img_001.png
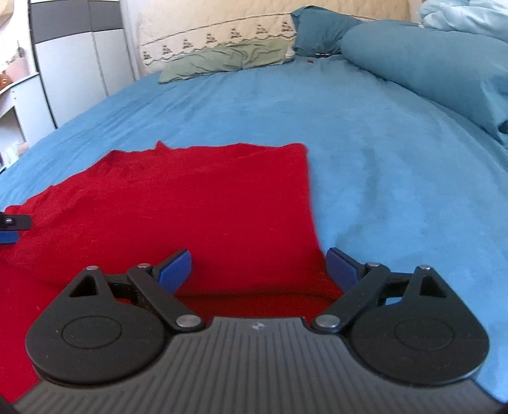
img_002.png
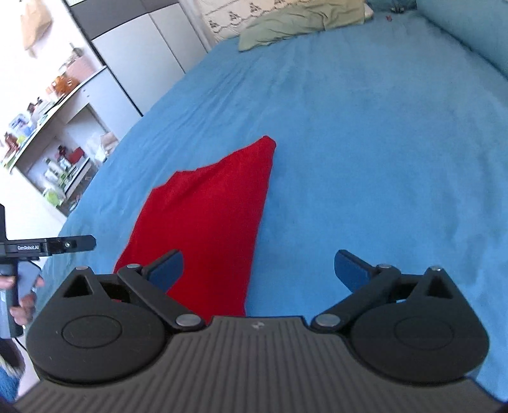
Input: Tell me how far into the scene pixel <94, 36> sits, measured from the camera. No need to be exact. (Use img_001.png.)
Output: 92 centimetres.
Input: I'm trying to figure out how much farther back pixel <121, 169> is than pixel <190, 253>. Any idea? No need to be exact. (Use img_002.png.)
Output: 29 centimetres.
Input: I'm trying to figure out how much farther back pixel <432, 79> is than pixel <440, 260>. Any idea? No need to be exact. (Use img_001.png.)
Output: 18 centimetres.
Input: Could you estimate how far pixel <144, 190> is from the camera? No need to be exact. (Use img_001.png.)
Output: 20 centimetres.
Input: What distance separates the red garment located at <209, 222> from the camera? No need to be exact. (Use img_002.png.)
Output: 32 centimetres.
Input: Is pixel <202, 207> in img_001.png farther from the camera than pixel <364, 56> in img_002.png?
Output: No.
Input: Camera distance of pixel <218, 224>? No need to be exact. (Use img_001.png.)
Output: 16 centimetres.
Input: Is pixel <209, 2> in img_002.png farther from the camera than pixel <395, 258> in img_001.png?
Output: Yes.
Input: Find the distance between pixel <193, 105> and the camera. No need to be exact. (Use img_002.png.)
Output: 72 centimetres.
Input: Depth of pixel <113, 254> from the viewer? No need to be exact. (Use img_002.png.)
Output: 36 centimetres.
